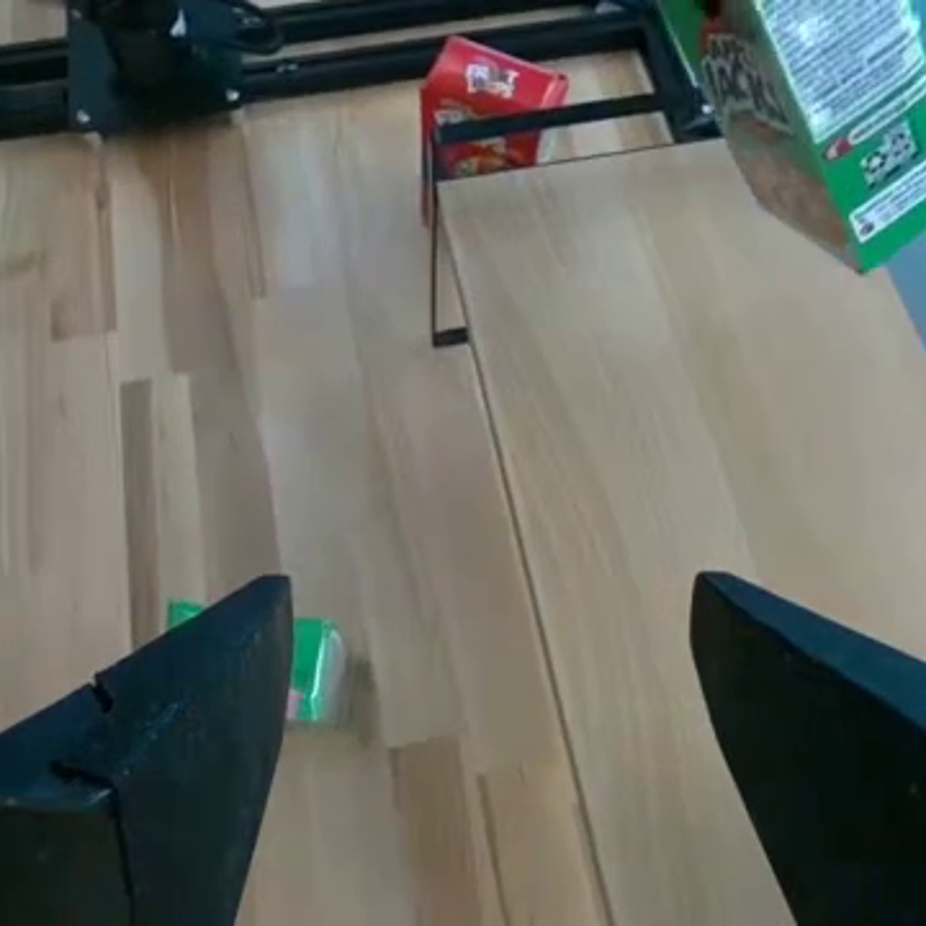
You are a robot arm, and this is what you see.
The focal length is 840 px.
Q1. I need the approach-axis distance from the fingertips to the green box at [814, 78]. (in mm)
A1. Measured along the approach axis, the fingertips are short of the green box at [814, 78] by 182 millimetres.

